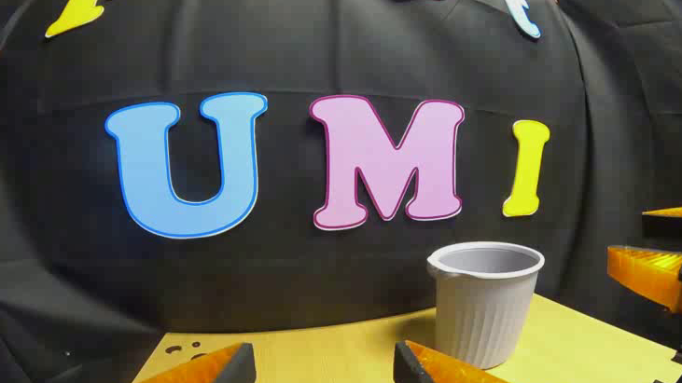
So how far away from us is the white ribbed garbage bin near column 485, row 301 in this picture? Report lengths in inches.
17.1
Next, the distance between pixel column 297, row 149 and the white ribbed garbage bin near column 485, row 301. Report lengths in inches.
18.5
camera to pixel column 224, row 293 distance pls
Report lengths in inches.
22.6
